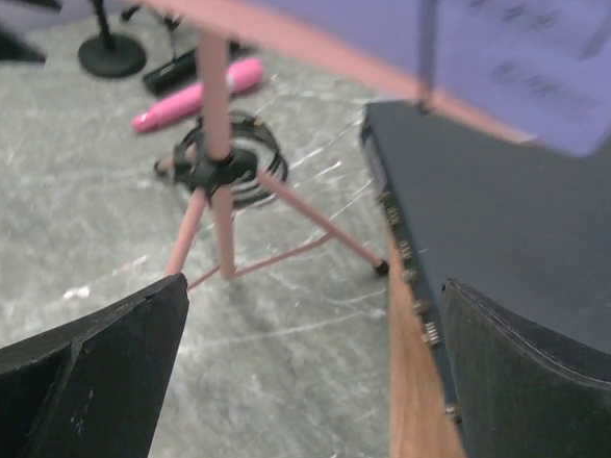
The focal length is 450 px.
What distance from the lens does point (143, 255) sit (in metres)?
0.613

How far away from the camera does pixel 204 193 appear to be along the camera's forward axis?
381 millimetres

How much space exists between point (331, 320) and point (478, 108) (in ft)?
1.523

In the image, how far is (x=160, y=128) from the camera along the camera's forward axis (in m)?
0.729

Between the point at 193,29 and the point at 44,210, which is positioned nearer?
the point at 44,210

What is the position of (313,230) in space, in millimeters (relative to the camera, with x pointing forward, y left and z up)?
(662, -13, -2)

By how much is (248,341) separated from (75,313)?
8.37 inches

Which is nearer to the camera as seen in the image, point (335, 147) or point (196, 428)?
point (196, 428)

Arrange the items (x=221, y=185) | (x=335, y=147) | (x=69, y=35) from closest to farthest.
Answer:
(x=221, y=185) → (x=335, y=147) → (x=69, y=35)

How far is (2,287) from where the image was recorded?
0.571m

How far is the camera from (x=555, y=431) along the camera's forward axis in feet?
0.232

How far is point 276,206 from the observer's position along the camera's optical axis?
0.677m

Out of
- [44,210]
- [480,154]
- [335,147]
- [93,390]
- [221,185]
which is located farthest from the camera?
[335,147]

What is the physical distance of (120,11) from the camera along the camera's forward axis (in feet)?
2.830

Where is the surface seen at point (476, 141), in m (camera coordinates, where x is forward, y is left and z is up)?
(0.357, -0.138, 0.071)

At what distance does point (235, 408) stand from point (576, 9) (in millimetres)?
507

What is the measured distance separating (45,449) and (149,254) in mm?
561

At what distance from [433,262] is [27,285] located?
516mm

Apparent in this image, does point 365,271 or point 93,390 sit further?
point 365,271

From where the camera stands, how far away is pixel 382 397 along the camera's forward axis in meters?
0.549

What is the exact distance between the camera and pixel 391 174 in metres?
0.331

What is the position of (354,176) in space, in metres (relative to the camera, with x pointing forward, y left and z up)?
(0.722, -0.079, 0.084)

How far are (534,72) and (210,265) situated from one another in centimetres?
52.2
